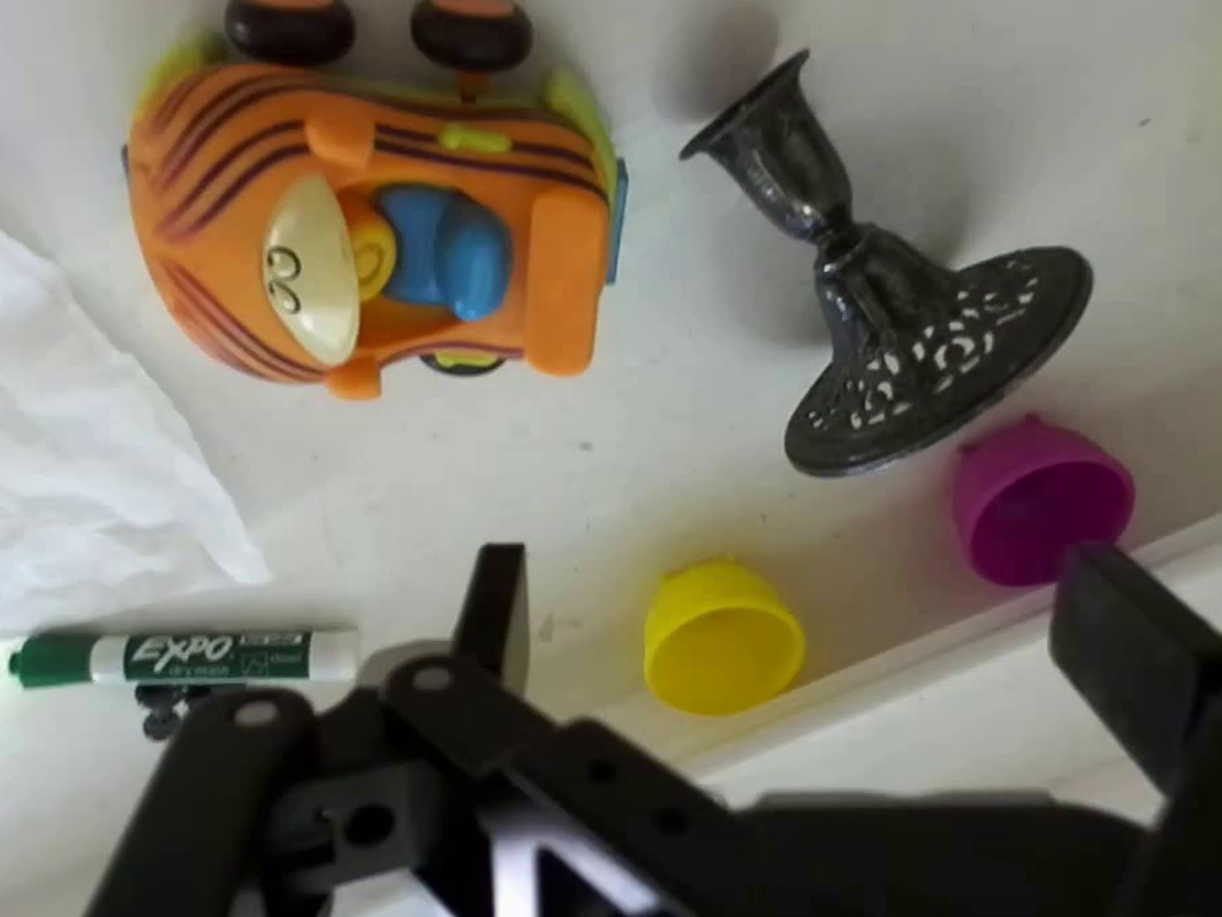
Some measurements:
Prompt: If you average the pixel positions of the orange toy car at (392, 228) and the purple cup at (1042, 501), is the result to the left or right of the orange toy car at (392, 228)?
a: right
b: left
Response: a: right

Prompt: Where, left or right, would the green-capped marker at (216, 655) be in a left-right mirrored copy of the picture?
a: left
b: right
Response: b: right

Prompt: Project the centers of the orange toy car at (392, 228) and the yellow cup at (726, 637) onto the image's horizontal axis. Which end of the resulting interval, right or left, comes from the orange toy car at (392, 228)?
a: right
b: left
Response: b: left

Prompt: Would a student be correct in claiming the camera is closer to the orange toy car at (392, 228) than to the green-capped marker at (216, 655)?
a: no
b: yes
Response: b: yes

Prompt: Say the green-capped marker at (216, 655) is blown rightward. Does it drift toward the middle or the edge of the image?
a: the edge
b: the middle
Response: b: the middle

